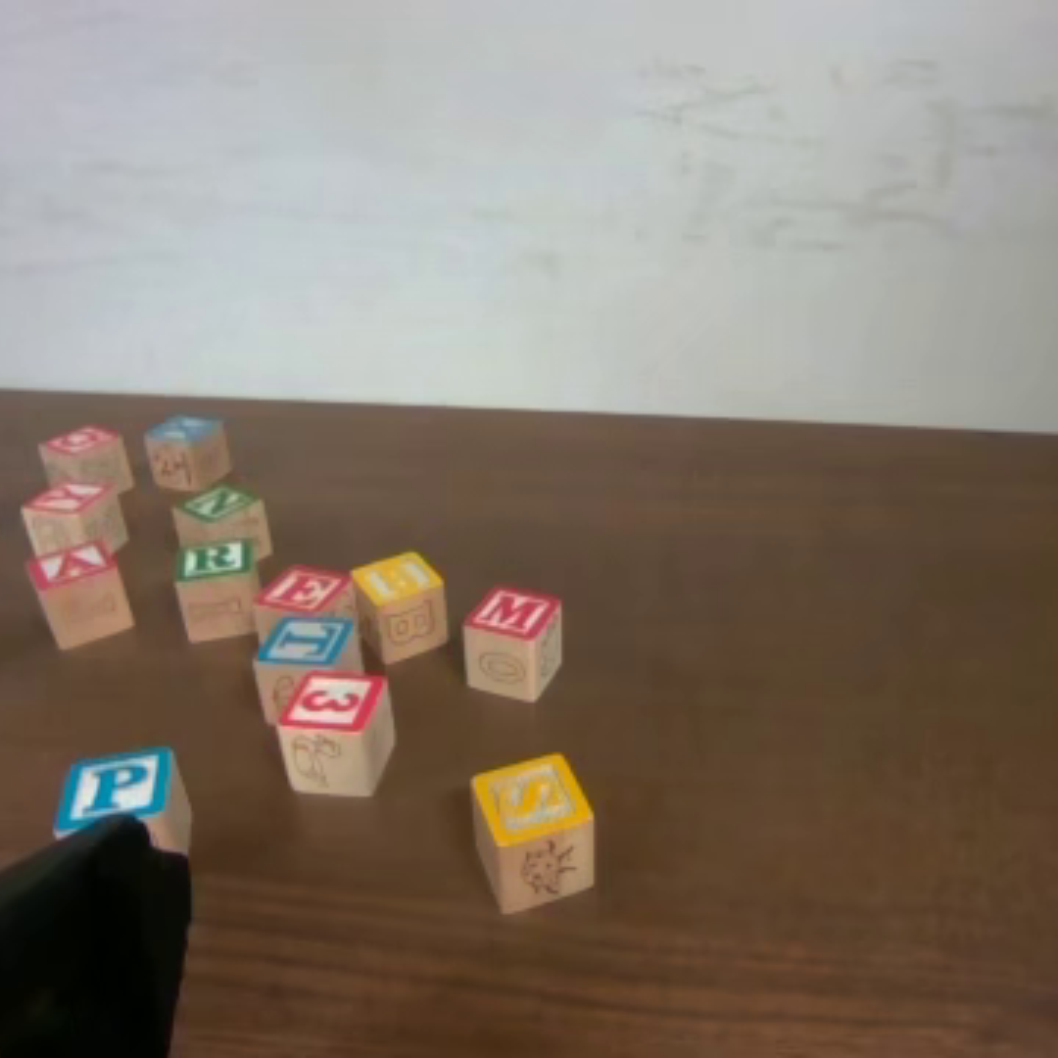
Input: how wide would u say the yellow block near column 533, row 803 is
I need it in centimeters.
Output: My estimate is 2.9 centimeters.
